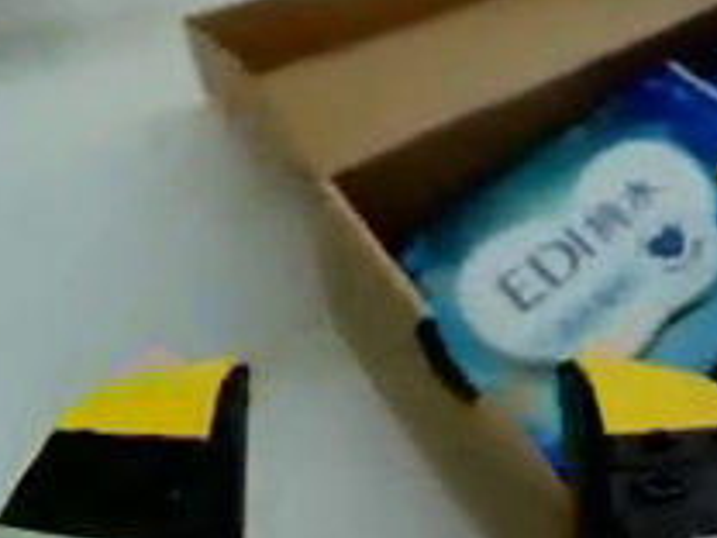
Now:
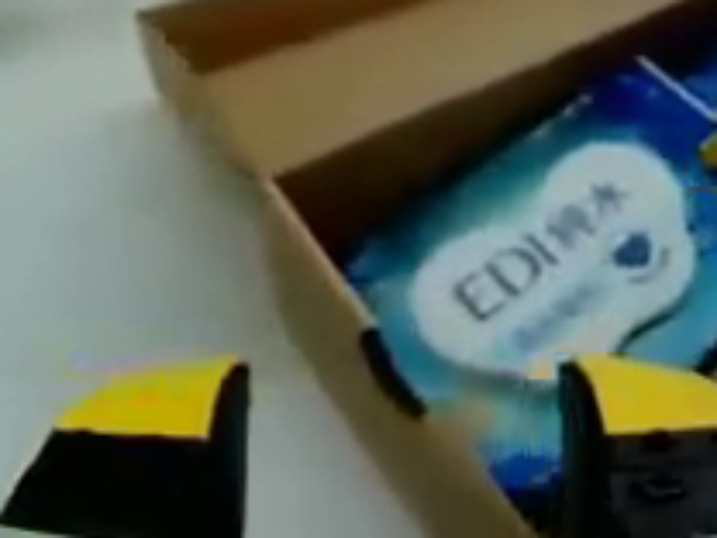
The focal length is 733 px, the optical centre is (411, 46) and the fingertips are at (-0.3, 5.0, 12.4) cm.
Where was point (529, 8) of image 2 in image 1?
[564, 14]
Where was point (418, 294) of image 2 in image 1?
[464, 286]
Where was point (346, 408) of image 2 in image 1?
[392, 398]
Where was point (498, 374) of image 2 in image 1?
[539, 361]
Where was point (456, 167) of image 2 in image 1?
[497, 165]
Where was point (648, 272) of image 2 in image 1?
[681, 262]
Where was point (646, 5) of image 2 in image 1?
[677, 13]
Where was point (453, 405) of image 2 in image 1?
[502, 390]
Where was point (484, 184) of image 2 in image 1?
[523, 181]
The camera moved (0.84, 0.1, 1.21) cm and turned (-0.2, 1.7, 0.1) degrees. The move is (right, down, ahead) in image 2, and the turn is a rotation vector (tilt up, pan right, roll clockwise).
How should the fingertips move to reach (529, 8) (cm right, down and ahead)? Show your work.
In image 1: (564, 14)
Lens distortion: too large to triangulate
Estimated depth ~ 35.9 cm
Right of the camera = (x - centre x) * depth / focal length = (529 - 411) * 35.9 / 733 = 5.8 cm
Down from the camera = (y - centre y) * depth / focal length = (8 - 46) * 35.9 / 733 = -1.9 cm
From the fingertips = (right, down, depth) - fingertips = (5.8, -1.9, 35.9) - (-0.3, 5.0, 12.4) = (6.1, -6.9, 23.5) cm
Between the fingers? no
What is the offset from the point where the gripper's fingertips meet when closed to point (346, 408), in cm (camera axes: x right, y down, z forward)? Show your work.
In image 1: (392, 398)
Lens distortion: too large to triangulate
Estimated depth ~ 23.4 cm
Right of the camera ~ -2.3 cm
Down from the camera ~ 12.7 cm
From the fingertips = (right, down, depth) - fingertips = (-2.3, 12.7, 23.4) - (-0.3, 5.0, 12.4) = (-2.0, 7.7, 11.0) cm
Between the fingers? no
